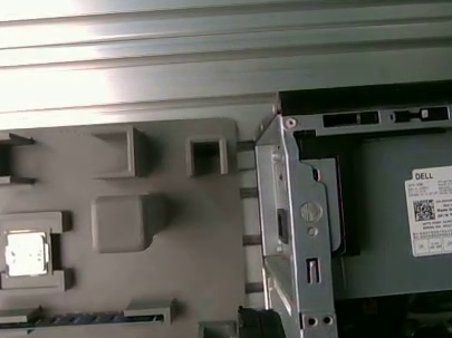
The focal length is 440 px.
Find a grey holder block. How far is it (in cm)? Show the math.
Position in the image: (127, 222)
Opposite edges: (128, 196), (130, 251)
Apparent size = √((130 - 128)² + (251 - 196)²) = 55 px
True size ≈ 2.9 cm
Distance from the camera = focal length · true size / apparent size = 440 · 2.9 / 55 = 23.2 cm
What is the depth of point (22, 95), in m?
0.38
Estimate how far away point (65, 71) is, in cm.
38.0
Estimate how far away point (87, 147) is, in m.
0.37
